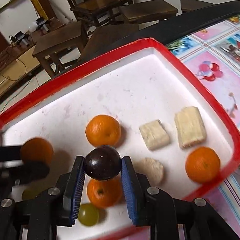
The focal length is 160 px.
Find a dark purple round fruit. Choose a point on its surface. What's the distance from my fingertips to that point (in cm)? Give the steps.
Where the fingertips would meet: pixel (103, 163), depth ≈ 12.9 cm
Dark purple round fruit: pixel (103, 166), depth ≈ 10.9 cm
Ahead = object depth - fingertip depth = 10.9 - 12.9 = -2.0 cm
Right of the fingertips ≈ 0.0 cm
Down from the fingertips ≈ -0.4 cm
Straight-line distance = √(ahead² + right² + down²) = √((-2.0)² + 0.0² + (-0.4)²) = 2.0 cm
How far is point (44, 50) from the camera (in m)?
0.932
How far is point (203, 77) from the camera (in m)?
0.195
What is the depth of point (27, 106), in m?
0.226
